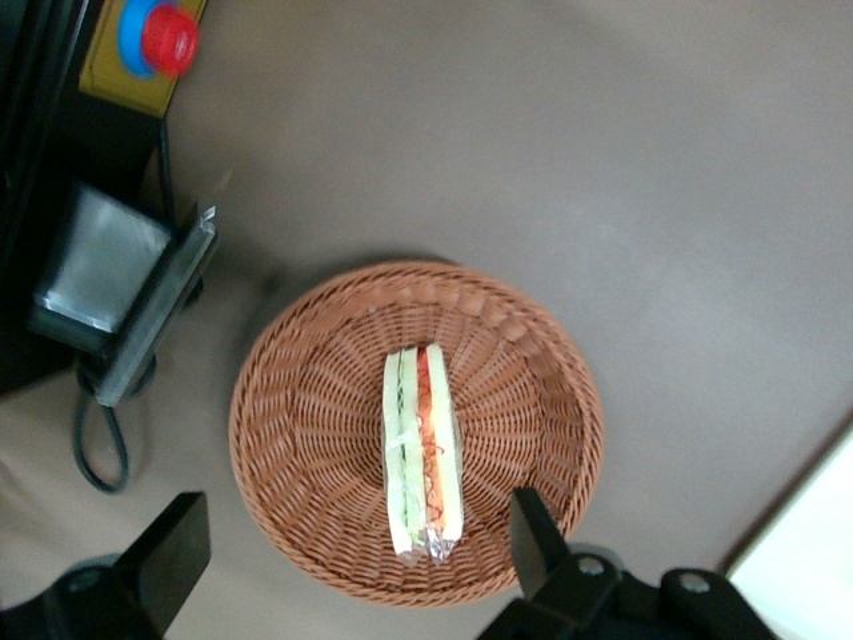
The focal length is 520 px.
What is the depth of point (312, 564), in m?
0.438
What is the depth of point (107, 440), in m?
0.471
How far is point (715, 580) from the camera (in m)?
0.095
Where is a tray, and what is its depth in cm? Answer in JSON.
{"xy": [815, 552], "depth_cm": 47.9}
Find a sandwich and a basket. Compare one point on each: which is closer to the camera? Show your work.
Sandwich: pixel (423, 452), depth: about 36.9 cm
Basket: pixel (535, 362), depth: about 42.1 cm
Depths: 36.9 < 42.1
Closer to the camera: sandwich
